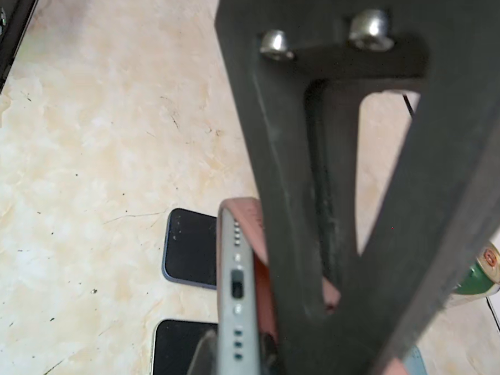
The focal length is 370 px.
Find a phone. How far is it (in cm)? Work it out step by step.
Position in the image: (191, 226)
Edges: (188, 283), (193, 211)
Size in the image = √((193 - 188)² + (283 - 211)²) = 72 px
True size ≈ 6.9 cm
Depth = focal length · true size / size in the image = 370 · 6.9 / 72 = 35.5 cm
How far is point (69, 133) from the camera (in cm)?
38.3
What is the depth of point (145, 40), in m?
0.512
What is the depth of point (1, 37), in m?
0.394
